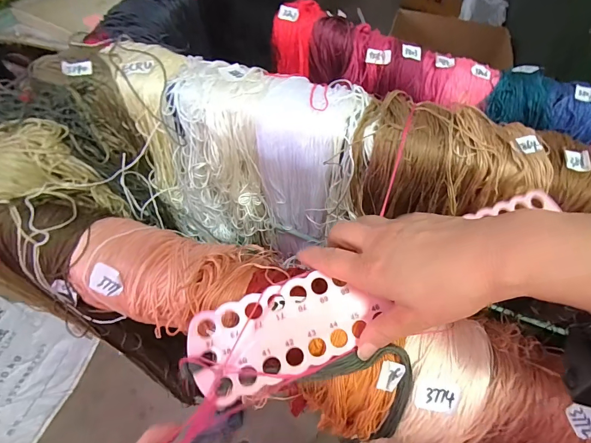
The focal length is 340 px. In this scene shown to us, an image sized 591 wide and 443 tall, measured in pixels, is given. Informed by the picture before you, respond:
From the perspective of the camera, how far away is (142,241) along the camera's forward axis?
262mm

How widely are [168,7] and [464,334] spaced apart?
0.446 metres

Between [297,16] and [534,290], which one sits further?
[297,16]

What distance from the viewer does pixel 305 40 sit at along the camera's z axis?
17.38 inches

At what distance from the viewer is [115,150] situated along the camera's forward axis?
0.339 meters

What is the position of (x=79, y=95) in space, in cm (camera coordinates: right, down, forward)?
(-18.6, -10.9, 31.2)

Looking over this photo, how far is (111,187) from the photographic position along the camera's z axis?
332mm

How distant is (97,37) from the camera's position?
361 mm

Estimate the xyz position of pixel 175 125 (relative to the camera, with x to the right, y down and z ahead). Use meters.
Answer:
(-0.117, -0.095, 0.348)

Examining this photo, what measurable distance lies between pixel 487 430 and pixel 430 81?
380 millimetres

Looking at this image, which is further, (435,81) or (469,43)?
(469,43)

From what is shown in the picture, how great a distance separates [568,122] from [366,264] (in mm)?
373

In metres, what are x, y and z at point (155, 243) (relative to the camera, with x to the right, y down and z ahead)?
(-0.104, 0.016, 0.266)

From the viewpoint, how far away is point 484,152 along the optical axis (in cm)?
27.3

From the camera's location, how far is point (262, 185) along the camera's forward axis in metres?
0.379

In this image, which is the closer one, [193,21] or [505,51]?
[193,21]

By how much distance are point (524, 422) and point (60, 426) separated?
1.399m

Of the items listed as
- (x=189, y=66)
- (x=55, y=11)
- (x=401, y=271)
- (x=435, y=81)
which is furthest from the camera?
(x=55, y=11)

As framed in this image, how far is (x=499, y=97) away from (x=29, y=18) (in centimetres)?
123.4

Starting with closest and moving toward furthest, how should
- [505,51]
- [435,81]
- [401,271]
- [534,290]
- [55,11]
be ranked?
[534,290] → [401,271] → [435,81] → [55,11] → [505,51]

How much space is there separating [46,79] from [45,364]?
4.113 ft

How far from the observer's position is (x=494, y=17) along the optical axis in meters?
1.348

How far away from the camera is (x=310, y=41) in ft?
1.441
